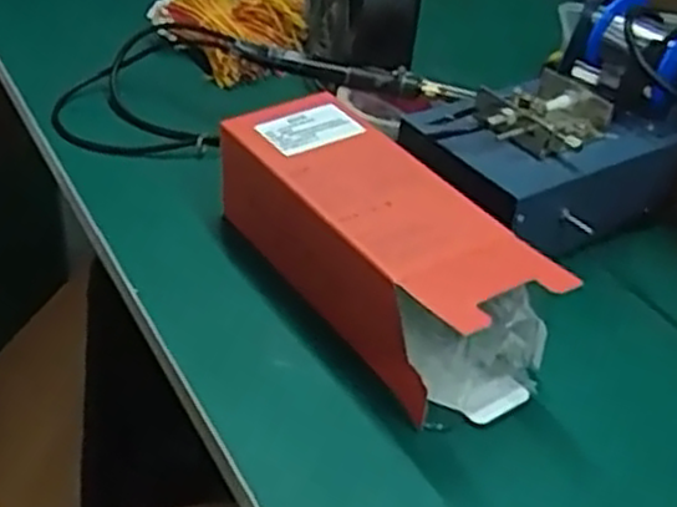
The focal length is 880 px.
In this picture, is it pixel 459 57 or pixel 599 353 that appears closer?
pixel 599 353

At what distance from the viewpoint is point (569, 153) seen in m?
0.568

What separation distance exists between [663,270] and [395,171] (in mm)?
204

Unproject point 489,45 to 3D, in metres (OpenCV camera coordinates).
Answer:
(0.177, -0.243, 1.020)

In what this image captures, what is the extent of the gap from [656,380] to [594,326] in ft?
0.168

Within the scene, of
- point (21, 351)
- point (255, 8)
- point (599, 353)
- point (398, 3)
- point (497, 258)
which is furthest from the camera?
point (21, 351)

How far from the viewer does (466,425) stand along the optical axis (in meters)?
0.475

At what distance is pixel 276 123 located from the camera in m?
0.564

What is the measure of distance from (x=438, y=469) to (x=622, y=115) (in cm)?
29.6

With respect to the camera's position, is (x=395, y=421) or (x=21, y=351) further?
(x=21, y=351)

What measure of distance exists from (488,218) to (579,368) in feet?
0.342

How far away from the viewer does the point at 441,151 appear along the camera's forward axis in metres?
0.568

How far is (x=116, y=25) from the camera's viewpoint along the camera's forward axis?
2.794 feet

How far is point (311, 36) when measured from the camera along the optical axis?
786mm

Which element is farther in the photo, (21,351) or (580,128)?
(21,351)

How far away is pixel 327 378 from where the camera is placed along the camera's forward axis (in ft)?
1.622

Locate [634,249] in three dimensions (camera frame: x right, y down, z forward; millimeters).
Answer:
(207, -3, 619)

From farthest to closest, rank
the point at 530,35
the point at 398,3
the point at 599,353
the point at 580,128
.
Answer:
1. the point at 530,35
2. the point at 398,3
3. the point at 580,128
4. the point at 599,353

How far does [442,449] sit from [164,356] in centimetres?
16.2

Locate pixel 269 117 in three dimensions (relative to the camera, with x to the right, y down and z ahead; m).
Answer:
(-0.045, -0.089, 0.570)

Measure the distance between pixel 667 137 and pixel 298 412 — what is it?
1.044 feet

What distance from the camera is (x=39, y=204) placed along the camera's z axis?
60.07 inches

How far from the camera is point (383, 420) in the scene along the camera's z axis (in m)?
0.474
